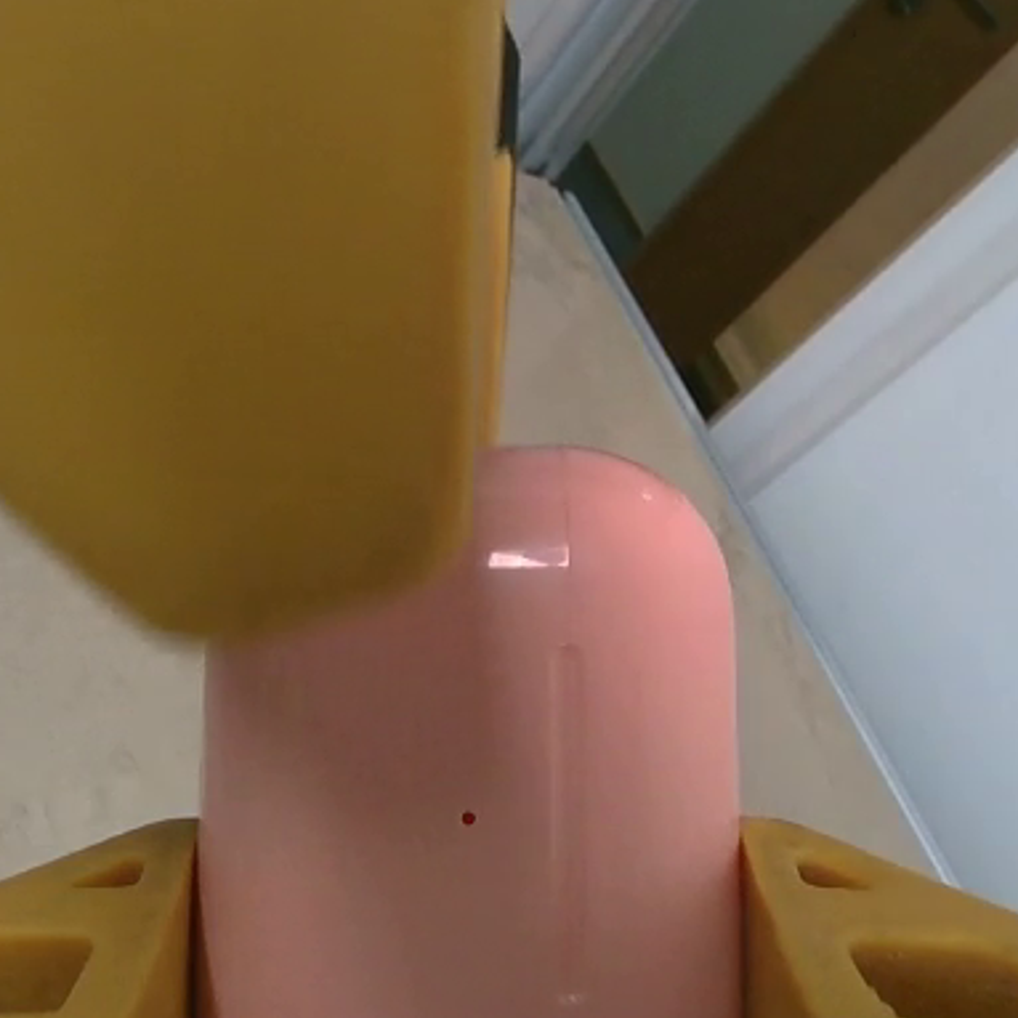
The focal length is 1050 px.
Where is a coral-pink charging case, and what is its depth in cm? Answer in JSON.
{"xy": [469, 843], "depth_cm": 7.8}
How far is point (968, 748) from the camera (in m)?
0.62
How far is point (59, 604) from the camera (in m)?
0.35
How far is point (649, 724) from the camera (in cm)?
8.1
